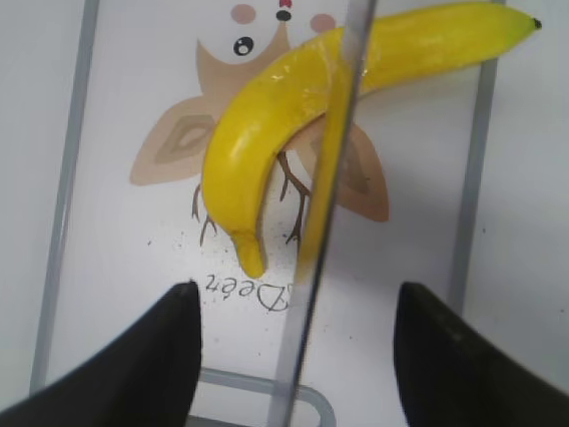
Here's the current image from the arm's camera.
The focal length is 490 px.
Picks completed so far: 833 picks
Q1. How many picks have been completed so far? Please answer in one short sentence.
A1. So far, 833 picks have been completed.

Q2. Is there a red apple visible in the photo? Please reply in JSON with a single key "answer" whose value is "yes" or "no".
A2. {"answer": "no"}

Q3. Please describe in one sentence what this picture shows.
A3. A yellow banana lies on a white surface bearing a grey outline and an upside-down deer illustration, with a blurred strip in front of it and two dark gripper fingers at the bottom edge.

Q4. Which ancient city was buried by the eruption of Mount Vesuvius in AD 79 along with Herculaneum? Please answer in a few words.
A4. Pompeii

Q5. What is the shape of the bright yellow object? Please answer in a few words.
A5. Elongated and curved

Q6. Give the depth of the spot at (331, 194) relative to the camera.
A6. 258 mm

